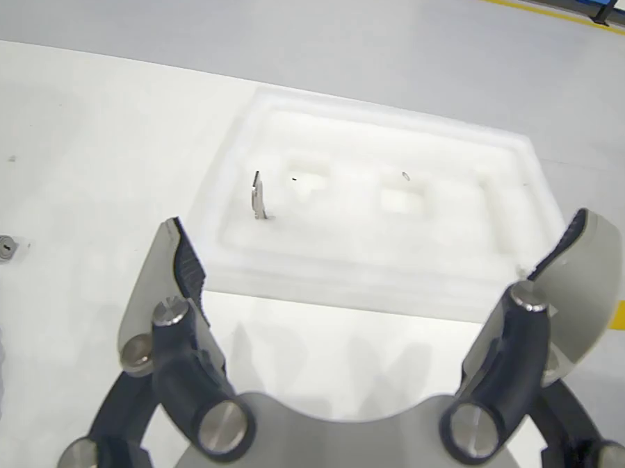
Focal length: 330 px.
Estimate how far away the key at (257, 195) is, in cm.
25.5
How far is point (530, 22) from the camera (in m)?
2.627
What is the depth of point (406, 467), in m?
0.052
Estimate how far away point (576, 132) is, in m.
1.725
